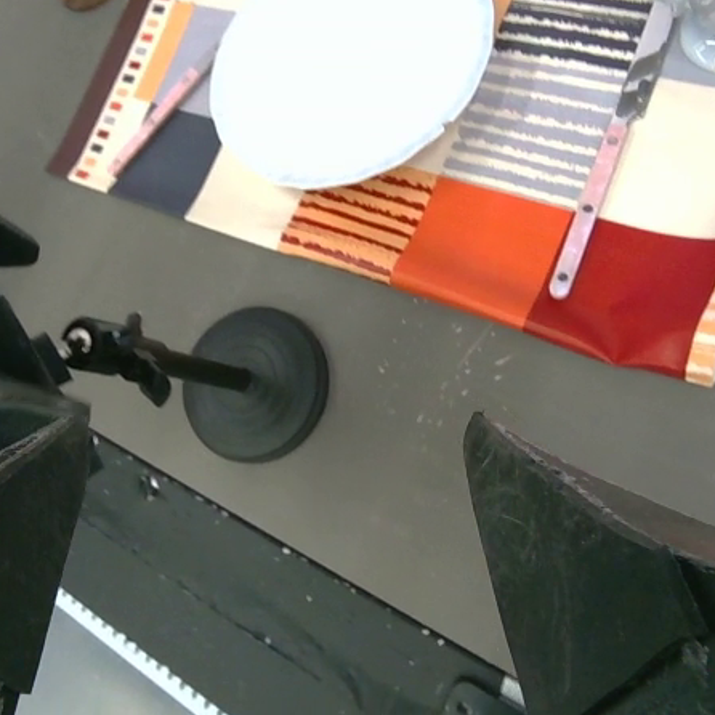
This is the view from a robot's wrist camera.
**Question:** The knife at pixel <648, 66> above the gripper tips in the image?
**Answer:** yes

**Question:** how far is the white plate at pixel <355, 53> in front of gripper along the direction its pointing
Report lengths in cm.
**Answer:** ~38.4cm

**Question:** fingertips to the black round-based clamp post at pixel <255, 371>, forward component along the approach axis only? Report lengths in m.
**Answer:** ~0.194m

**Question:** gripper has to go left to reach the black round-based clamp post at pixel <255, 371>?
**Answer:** yes

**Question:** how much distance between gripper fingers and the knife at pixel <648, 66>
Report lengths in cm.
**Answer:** ~38.6cm

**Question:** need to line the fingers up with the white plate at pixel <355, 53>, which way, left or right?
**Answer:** right

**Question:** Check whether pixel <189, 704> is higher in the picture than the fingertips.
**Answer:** no

